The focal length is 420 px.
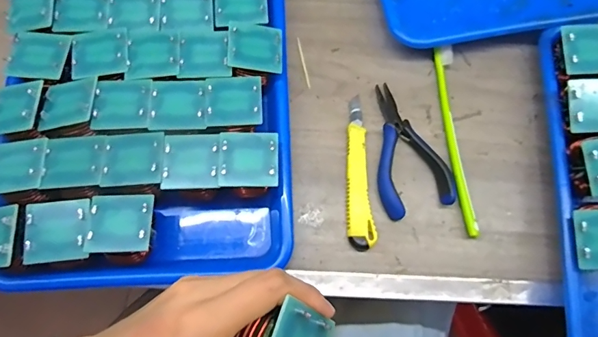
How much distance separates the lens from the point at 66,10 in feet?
1.233

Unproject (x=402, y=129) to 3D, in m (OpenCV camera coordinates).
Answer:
(0.096, -0.036, 0.384)

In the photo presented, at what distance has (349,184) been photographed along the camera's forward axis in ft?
1.215

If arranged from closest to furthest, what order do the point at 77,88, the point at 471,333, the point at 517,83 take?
the point at 77,88 → the point at 517,83 → the point at 471,333

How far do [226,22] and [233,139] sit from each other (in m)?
0.115

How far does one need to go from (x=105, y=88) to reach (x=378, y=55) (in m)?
0.258

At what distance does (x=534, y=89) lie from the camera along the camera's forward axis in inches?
16.09

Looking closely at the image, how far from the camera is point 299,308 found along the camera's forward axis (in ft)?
0.631

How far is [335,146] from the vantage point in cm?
38.7

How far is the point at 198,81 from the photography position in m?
0.355

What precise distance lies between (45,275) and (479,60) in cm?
43.5

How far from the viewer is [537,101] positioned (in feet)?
1.329

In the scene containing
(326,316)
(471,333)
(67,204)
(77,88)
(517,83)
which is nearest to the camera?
(326,316)

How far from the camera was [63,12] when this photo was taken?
14.76 inches

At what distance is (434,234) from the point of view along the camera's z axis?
1.194 ft

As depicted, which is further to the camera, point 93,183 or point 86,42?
point 86,42

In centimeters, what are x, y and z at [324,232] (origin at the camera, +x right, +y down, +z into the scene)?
(2.3, 5.6, 36.6)

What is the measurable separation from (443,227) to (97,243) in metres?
0.282

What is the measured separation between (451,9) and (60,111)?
0.386 meters

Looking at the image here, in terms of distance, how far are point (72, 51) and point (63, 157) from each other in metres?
0.097

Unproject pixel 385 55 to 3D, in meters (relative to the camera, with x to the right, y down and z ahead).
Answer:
(0.087, -0.113, 0.420)

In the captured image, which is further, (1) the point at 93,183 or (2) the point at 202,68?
(2) the point at 202,68

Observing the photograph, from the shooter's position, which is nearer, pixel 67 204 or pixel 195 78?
pixel 67 204
